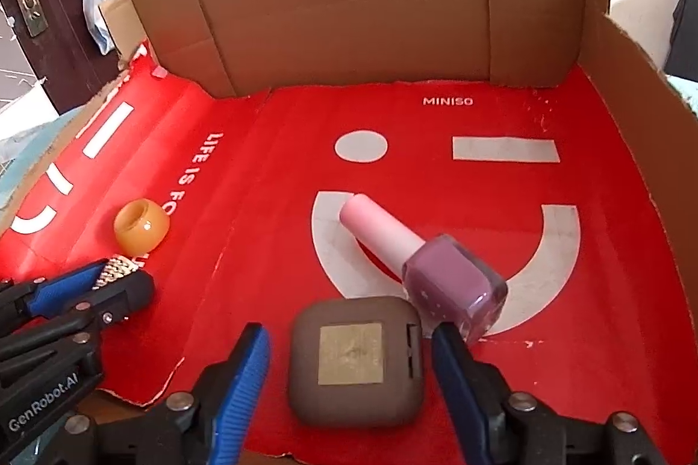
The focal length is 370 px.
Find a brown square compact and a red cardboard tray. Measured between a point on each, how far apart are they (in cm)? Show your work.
Brown square compact: at (356, 370), depth ≈ 11.9 cm
Red cardboard tray: at (618, 361), depth ≈ 11.1 cm
Offset in the image plane ≈ 10.4 cm
Depth offset = 11.9 - 11.1 = 0.8 cm
Total distance = √(offset in the image plane² + depth offset²) = √(10.4² + 0.8²) = 10.4 cm
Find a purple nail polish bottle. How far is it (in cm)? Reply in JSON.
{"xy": [444, 273], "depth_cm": 12.0}
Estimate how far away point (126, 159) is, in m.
0.23
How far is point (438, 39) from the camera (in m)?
0.23
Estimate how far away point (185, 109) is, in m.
0.28
